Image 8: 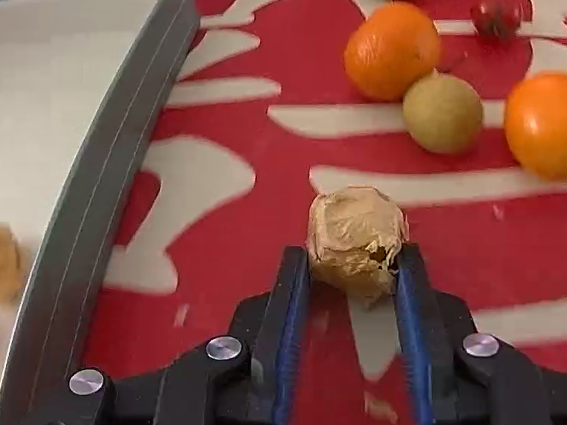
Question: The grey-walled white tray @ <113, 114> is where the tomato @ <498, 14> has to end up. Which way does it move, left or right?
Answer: Left.

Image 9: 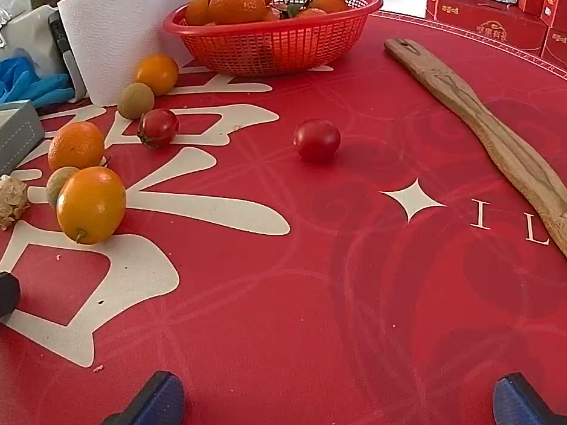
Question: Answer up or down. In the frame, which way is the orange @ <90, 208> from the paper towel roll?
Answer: Down.

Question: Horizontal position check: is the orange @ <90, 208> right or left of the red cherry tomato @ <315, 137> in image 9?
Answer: Left.

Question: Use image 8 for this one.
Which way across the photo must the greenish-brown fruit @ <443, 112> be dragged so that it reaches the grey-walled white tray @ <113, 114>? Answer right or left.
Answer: Left.

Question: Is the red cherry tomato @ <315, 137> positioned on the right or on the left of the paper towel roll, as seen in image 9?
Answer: Right.

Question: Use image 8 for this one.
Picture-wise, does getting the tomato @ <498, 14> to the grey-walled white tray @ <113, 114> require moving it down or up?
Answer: Down.

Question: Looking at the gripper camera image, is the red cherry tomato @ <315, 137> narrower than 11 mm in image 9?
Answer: No.

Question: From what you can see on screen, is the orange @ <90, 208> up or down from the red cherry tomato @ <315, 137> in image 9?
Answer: Down.

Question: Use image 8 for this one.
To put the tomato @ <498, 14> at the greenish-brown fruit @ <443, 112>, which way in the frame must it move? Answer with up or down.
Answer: Down.

